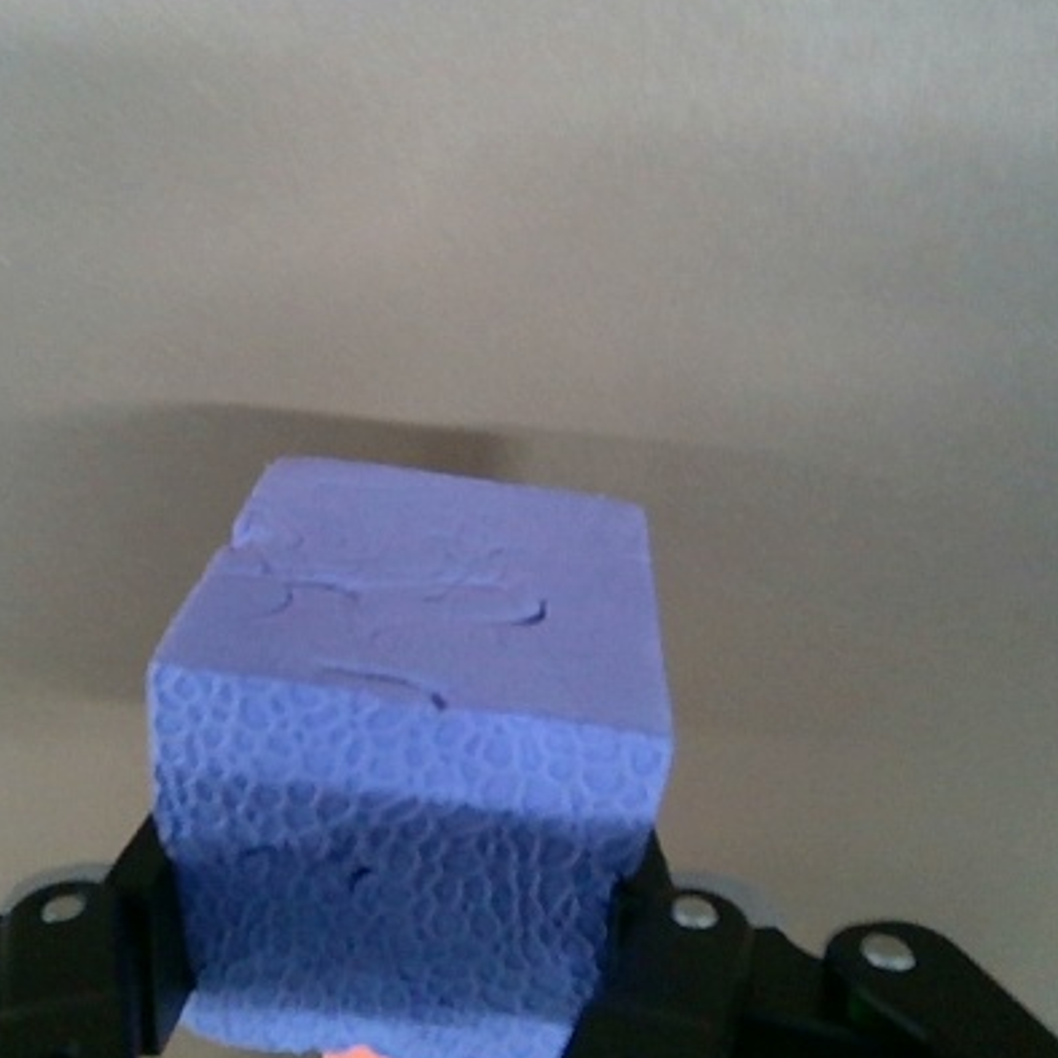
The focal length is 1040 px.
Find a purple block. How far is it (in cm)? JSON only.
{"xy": [406, 691], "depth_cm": 11.2}
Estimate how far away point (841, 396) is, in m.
0.207
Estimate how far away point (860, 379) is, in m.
0.206
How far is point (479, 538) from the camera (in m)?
0.145
